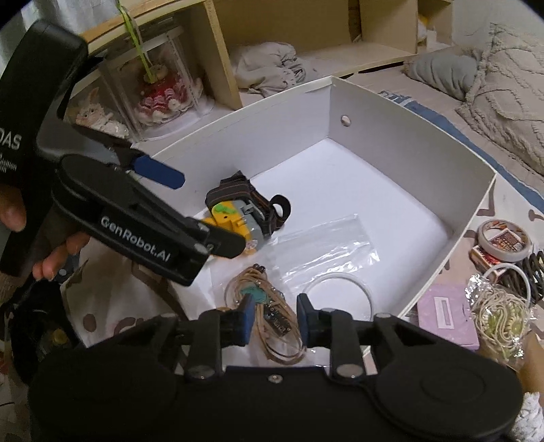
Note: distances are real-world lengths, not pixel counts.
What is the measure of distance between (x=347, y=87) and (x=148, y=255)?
0.332 metres

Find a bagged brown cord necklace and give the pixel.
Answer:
(269, 316)

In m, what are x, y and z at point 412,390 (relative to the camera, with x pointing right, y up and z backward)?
(0.031, -0.035, -0.044)

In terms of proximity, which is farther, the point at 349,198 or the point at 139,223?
the point at 349,198

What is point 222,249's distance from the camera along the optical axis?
15.1 cm

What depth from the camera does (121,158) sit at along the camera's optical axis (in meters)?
0.164

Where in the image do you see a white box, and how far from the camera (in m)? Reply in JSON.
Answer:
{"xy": [401, 112], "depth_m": 0.258}

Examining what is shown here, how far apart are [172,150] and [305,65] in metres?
0.426

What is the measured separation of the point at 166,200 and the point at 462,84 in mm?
725

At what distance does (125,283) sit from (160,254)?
0.754 feet

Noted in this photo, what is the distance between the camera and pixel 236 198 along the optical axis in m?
0.271

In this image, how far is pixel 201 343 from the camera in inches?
2.72

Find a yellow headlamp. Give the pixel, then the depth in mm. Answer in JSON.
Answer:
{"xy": [235, 218], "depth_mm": 259}

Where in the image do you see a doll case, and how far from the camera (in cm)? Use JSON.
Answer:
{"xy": [160, 78], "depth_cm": 43.3}

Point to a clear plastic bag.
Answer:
(326, 245)

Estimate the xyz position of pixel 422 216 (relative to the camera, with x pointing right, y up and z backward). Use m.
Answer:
(0.196, 0.027, -0.301)

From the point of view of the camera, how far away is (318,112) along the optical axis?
1.136 ft

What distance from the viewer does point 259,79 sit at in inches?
18.82

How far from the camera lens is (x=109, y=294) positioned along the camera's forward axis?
27.1 cm

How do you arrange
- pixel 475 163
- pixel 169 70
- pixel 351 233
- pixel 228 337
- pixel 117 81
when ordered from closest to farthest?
pixel 228 337 → pixel 475 163 → pixel 351 233 → pixel 117 81 → pixel 169 70

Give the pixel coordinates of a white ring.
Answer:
(340,292)

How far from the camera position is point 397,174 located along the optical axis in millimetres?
322

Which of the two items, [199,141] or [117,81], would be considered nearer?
[199,141]
